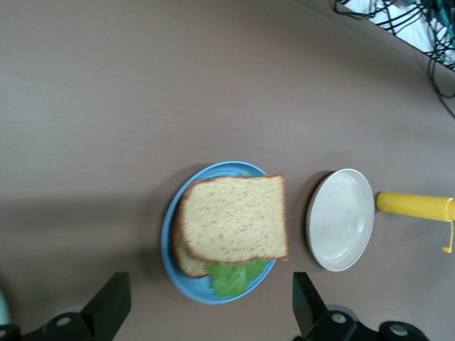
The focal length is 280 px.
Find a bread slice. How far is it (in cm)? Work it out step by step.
Pixel: (232, 216)
Endpoints: (179, 223), (285, 216)
Apparent size = √((285 - 179)² + (223 - 216)²) = 106 px
True size ≈ 14.3 cm
Distance = focal length × true size / apparent size = 280 × 14.3 / 106 = 37.8 cm
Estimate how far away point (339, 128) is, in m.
0.55
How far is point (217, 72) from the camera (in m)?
0.39
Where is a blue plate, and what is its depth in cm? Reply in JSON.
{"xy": [197, 289], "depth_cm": 37.9}
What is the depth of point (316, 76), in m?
0.50
